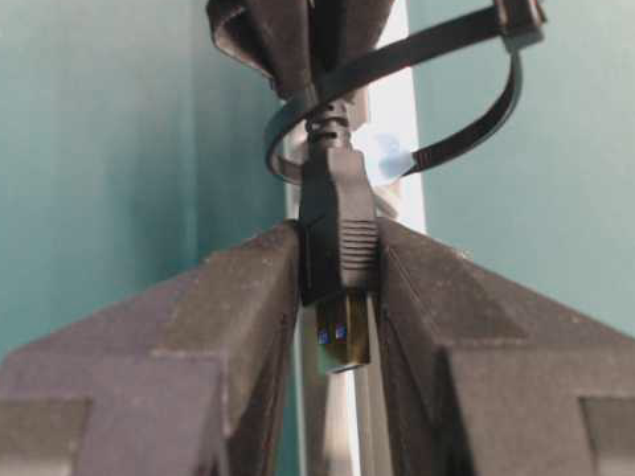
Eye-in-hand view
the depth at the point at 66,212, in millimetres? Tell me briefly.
The range from the camera to the point at 66,212 is 205 millimetres.
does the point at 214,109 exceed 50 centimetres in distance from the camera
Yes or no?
no
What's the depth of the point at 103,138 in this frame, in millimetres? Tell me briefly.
The distance between the lens and the point at 103,138 is 210 millimetres.
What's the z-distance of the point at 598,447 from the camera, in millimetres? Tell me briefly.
From the viewpoint of this photo, the point at 598,447 is 68 millimetres away.
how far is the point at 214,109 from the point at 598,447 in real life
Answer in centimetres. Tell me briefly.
The distance separating the point at 598,447 and the point at 214,109 is roughly 16.2 centimetres.
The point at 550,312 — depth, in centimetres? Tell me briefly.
The point at 550,312 appears at a camera distance of 9.2 centimetres.
